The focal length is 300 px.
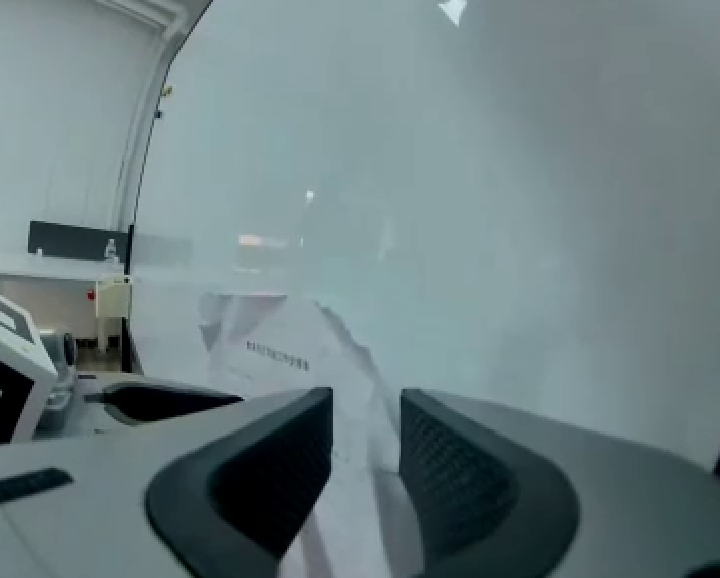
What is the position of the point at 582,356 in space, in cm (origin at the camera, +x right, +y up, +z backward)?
(7.4, -2.4, -8.9)

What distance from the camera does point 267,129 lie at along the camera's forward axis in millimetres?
222

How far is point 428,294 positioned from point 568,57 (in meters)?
0.111

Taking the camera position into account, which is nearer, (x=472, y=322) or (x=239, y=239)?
(x=472, y=322)

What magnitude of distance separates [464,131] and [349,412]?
14.8cm

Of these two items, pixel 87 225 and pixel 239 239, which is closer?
pixel 239 239

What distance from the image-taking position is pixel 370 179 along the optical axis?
0.149 meters

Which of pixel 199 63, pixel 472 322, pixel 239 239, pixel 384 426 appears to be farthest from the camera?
pixel 199 63

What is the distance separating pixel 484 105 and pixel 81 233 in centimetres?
250.5

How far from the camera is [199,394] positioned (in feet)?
0.649

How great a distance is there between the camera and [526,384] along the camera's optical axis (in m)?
0.102

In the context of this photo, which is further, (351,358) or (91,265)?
(91,265)

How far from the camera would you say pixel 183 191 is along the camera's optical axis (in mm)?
391

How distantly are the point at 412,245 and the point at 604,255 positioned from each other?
0.251 feet

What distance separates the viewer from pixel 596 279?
0.085m

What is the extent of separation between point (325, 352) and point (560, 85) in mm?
168

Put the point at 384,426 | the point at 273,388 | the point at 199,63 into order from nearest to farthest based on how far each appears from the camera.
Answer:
1. the point at 384,426
2. the point at 273,388
3. the point at 199,63

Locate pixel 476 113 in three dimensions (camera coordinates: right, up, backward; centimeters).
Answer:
(4.9, 7.2, -10.8)

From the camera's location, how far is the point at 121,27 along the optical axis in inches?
54.82

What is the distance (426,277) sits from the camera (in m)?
0.130

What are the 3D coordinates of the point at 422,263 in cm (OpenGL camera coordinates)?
(2.7, 1.1, -13.1)

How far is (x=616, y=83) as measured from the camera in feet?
0.233

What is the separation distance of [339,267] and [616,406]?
137 mm
